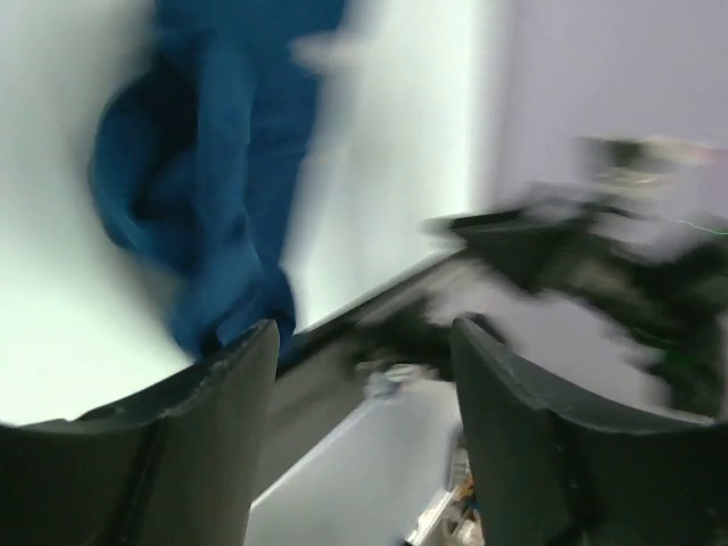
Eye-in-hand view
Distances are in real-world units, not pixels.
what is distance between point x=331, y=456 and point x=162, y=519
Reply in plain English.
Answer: approx 513 millimeters
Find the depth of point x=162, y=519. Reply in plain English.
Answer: I'd say 70 millimeters.
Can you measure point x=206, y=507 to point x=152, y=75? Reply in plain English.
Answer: About 274 millimeters, straight-line.
